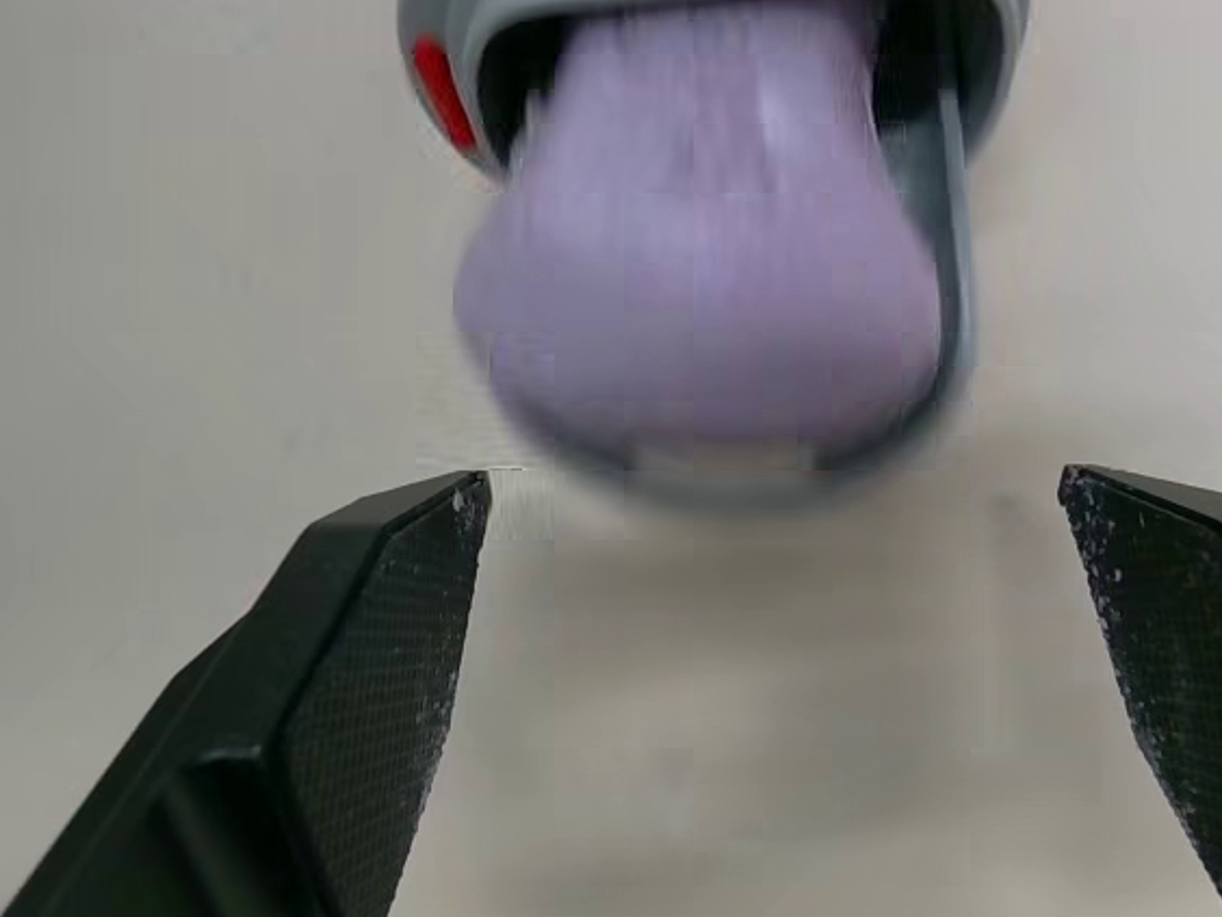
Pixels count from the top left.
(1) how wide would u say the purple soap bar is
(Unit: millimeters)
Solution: 44
